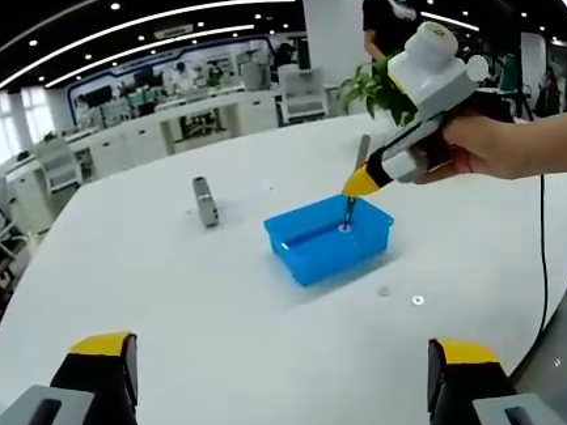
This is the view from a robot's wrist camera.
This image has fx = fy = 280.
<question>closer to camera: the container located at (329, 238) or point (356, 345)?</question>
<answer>point (356, 345)</answer>
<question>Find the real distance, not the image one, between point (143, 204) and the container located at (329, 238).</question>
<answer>0.508 meters</answer>
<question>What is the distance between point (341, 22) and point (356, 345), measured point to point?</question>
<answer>3.417 meters</answer>
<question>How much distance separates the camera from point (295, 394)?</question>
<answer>0.236 meters</answer>
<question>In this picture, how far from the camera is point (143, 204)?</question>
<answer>0.678 meters</answer>
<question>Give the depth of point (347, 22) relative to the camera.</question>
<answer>2.561 meters</answer>
